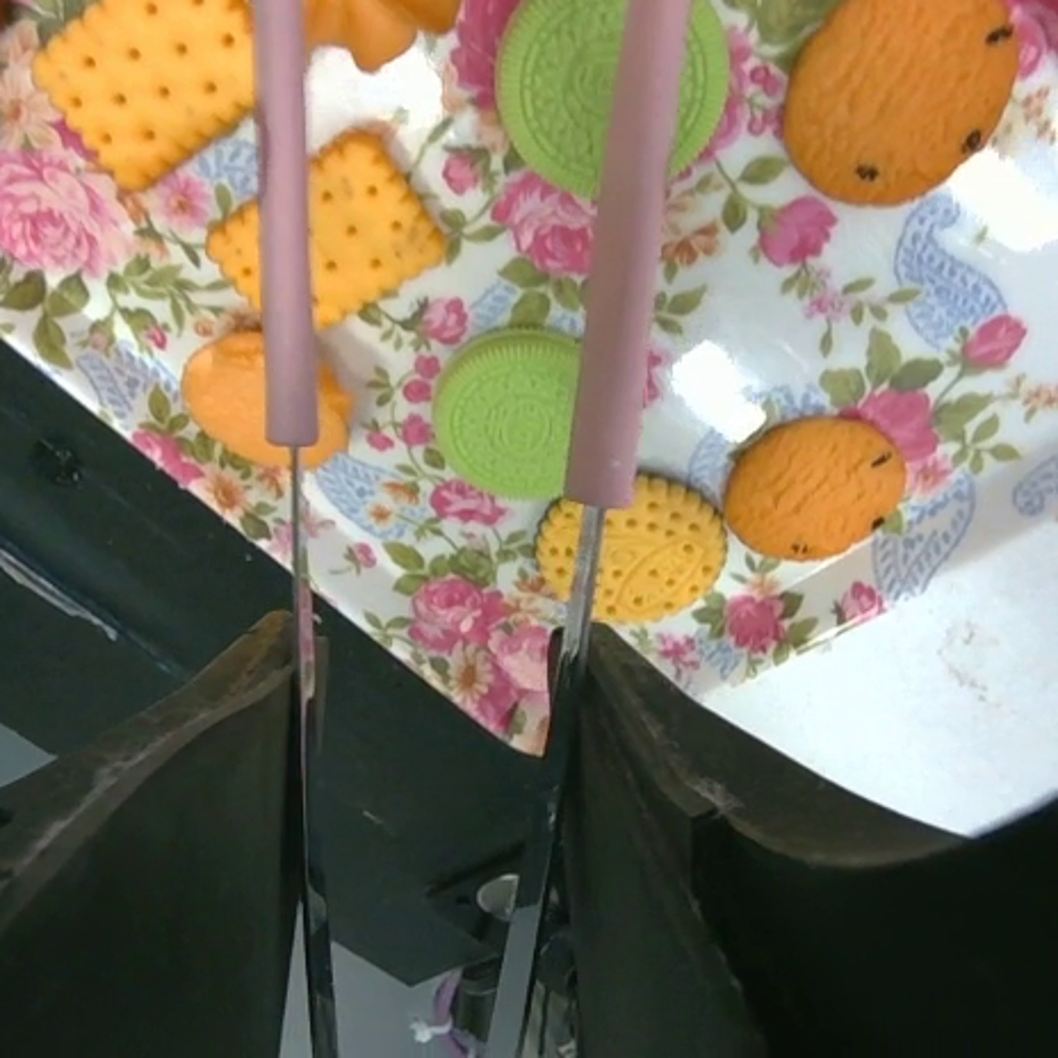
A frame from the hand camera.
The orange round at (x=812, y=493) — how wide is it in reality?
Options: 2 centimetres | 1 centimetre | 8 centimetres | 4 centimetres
4 centimetres
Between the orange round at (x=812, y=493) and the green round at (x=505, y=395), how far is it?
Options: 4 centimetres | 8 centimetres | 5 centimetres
8 centimetres
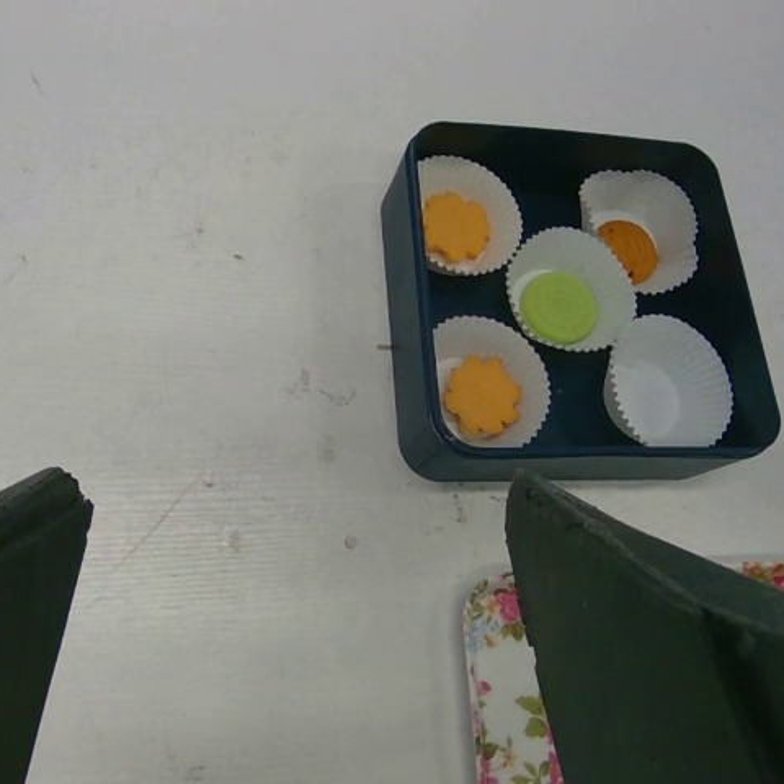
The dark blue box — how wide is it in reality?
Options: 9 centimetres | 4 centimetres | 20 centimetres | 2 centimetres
20 centimetres
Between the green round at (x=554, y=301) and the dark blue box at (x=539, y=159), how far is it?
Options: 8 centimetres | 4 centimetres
8 centimetres
